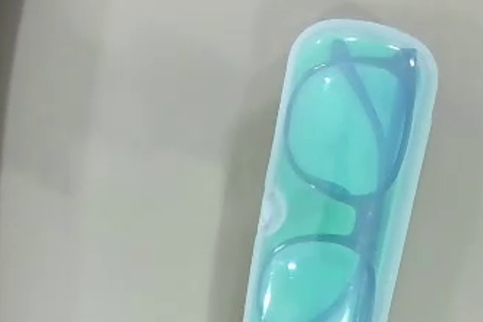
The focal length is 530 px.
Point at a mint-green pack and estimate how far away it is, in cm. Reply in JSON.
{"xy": [362, 81], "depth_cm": 20.3}
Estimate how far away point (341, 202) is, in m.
0.212
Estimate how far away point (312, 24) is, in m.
0.218
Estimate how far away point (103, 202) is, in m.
0.226
